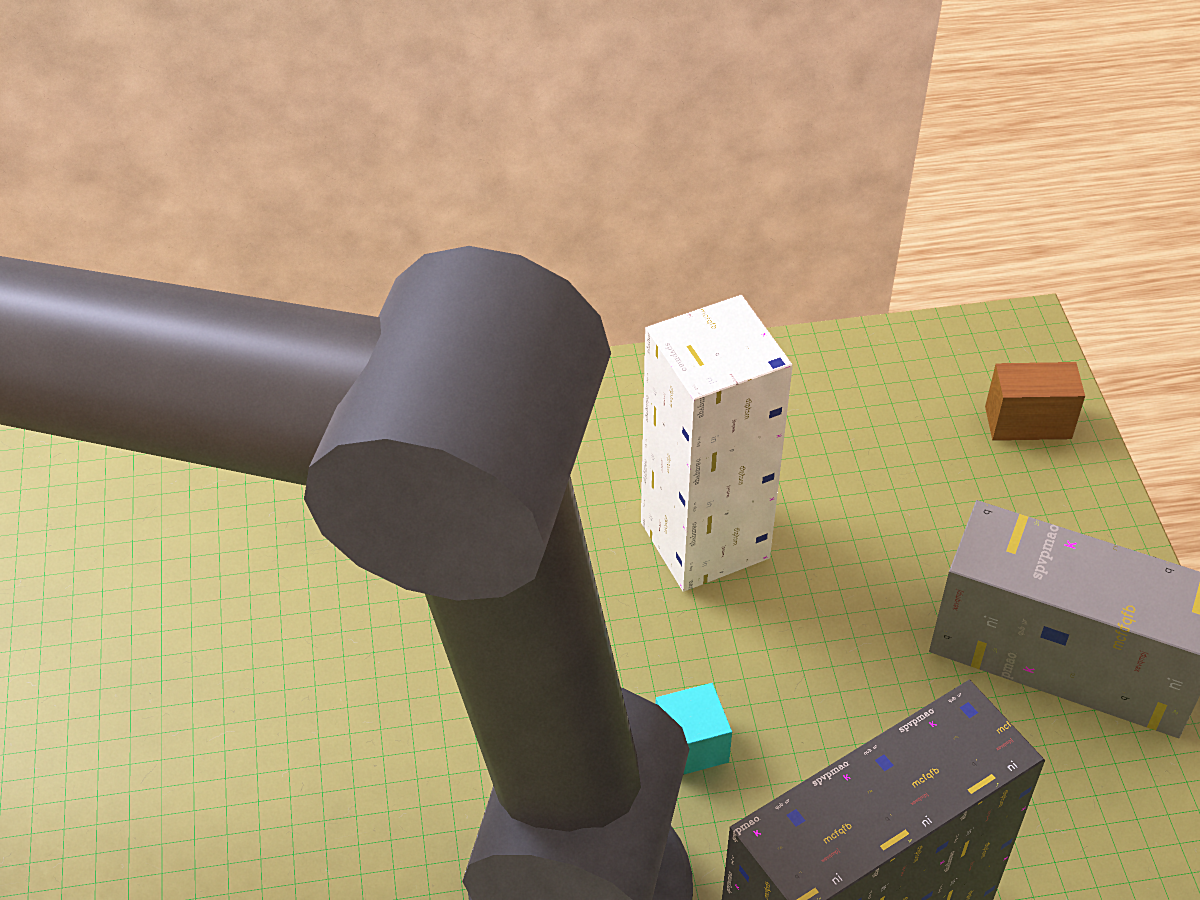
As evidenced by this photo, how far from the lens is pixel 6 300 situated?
77.2cm

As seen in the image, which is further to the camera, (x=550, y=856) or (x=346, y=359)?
(x=550, y=856)

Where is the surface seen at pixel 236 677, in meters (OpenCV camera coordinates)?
(-0.238, 0.149, 1.159)

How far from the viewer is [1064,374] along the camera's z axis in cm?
126.6

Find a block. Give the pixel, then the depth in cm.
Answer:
(1034, 401), 125.6 cm

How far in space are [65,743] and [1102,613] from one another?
0.653 meters

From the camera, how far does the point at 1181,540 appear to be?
218.4 cm

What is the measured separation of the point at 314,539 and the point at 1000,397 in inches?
19.45

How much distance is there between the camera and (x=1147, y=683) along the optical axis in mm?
1100

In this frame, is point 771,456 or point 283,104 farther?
point 283,104

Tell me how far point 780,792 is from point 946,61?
1.928 meters

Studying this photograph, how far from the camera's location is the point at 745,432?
109.8cm

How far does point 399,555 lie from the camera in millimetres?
722

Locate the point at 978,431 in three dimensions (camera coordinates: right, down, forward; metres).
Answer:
(0.276, -0.013, 1.293)

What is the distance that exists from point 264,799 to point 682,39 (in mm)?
813

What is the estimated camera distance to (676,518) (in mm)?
1160

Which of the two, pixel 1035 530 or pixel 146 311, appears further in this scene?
pixel 1035 530

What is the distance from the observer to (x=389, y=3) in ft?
4.960
